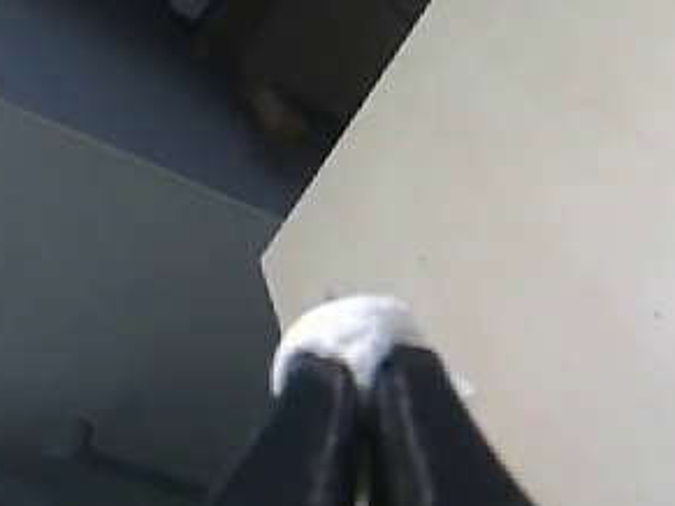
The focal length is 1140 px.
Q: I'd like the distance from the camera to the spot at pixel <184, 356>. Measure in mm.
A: It's roughly 1776 mm from the lens.
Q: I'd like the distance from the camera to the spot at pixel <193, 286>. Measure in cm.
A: Maybe 172.6 cm.
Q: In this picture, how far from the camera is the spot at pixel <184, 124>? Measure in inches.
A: Close to 71.4 in.
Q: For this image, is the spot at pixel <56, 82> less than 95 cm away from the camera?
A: no
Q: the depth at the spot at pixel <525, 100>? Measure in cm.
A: Maybe 69.3 cm.
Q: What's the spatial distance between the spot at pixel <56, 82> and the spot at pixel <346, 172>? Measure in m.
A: Around 0.937 m.
